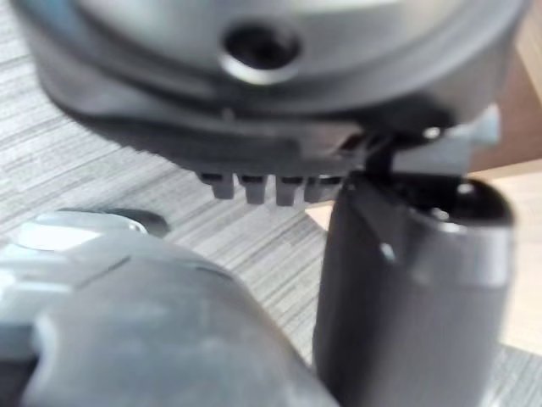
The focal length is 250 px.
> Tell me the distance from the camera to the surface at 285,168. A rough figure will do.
Approximately 0.07 m.
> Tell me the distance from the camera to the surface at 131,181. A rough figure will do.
Approximately 0.49 m.
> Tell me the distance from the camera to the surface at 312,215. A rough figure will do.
Approximately 0.61 m.
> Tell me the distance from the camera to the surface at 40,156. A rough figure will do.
Approximately 0.44 m.
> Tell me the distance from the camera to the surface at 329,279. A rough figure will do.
Approximately 0.06 m.
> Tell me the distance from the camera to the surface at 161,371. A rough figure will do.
Approximately 0.07 m.
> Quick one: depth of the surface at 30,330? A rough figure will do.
Approximately 0.08 m.
